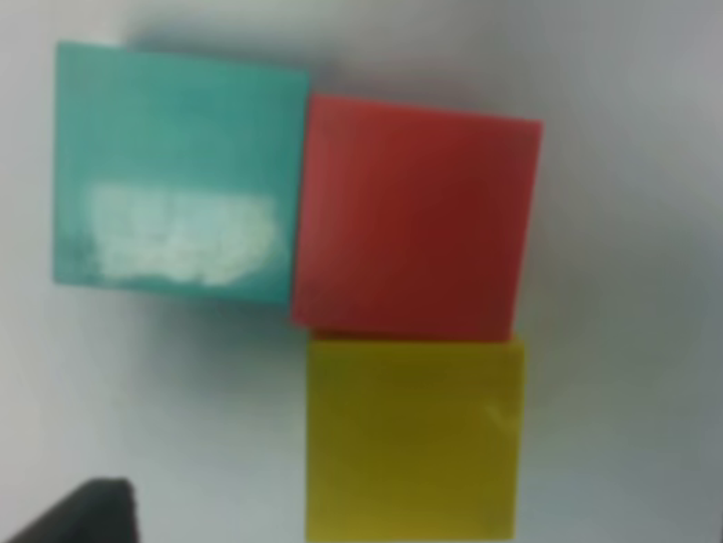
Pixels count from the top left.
Question: Report the point-to-point distance between the red cube at (418, 218) and the yellow cube at (413, 441). Use millimeters. Answer in JSON.
Answer: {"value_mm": 42}

Question: check: width of the yellow cube at (413, 441) < 30 millimeters? Answer in JSON.
Answer: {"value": false}

Question: What's the distance to the red cube at (418, 218) from the camera position in millimeters? Answer in JSON.
Answer: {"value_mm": 147}

